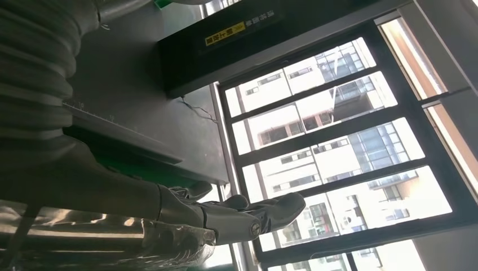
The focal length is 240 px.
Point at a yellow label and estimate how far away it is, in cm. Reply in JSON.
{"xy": [236, 28], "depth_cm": 51.6}
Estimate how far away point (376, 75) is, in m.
3.019
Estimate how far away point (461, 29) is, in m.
2.582
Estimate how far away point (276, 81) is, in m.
3.570
